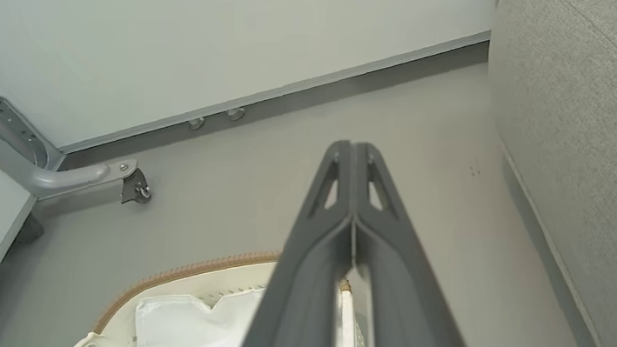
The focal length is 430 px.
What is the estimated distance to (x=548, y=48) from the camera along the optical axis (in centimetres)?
32.4

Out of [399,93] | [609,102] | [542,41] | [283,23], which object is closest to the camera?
[609,102]

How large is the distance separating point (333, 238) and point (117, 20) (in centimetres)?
76.9

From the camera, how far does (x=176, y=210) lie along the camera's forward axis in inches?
31.67

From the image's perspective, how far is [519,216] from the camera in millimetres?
559

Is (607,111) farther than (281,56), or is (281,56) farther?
(281,56)

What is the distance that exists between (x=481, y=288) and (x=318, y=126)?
420 mm

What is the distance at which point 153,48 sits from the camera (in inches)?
29.77

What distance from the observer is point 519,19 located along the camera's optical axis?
0.370m

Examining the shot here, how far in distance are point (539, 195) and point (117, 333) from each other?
471mm

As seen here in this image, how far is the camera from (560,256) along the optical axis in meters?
0.392

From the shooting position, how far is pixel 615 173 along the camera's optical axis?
25.4 cm

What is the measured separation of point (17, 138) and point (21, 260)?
9.22 inches

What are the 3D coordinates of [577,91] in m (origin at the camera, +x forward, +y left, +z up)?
(0.289, -0.194, 0.058)

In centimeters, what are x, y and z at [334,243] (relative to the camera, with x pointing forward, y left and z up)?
(7.9, -0.5, -1.2)

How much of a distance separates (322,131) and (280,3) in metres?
0.248

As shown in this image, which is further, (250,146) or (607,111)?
(250,146)

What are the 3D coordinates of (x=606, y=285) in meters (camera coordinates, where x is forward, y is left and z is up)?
(0.295, -0.209, -0.079)

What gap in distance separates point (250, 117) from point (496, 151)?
50.2 centimetres

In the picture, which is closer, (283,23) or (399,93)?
(283,23)

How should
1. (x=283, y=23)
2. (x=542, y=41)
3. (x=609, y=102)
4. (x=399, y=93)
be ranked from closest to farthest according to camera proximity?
(x=609, y=102) → (x=542, y=41) → (x=283, y=23) → (x=399, y=93)

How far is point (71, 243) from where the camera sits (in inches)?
33.33

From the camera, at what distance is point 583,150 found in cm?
28.5
